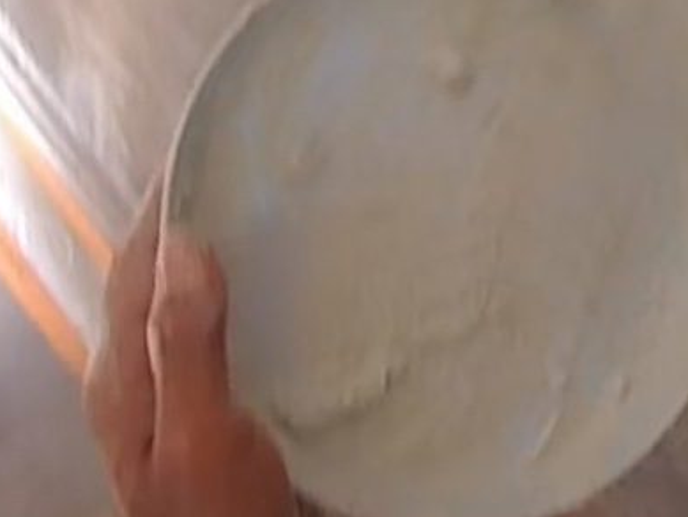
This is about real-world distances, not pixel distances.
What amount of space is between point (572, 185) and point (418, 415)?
3.41 inches

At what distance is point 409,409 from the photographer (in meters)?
0.376

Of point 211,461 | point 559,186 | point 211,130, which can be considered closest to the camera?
point 211,461

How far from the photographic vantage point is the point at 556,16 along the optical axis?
381 mm

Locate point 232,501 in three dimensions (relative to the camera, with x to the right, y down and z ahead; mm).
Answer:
(-30, 64, 318)

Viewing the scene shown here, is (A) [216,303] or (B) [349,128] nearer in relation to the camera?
(A) [216,303]

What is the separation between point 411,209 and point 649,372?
0.311 ft

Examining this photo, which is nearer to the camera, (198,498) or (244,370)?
(198,498)

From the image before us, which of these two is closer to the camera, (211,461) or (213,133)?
(211,461)

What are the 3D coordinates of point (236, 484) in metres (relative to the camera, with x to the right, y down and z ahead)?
(-0.029, 0.059, 0.317)

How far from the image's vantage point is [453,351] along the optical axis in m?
0.380

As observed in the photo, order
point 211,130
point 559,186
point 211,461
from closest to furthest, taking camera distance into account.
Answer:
point 211,461, point 211,130, point 559,186

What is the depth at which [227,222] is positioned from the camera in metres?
0.350

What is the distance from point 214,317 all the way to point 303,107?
7.3cm

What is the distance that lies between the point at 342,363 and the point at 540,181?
8.5cm

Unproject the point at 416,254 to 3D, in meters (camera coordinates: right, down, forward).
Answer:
(0.021, -0.001, 0.372)

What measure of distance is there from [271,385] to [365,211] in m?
0.059

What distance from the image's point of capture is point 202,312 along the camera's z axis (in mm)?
317

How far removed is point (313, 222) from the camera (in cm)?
36.0

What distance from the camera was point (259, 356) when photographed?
359 millimetres

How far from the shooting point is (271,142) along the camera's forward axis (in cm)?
35.4

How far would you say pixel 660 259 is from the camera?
397 mm

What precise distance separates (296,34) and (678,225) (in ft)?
0.448
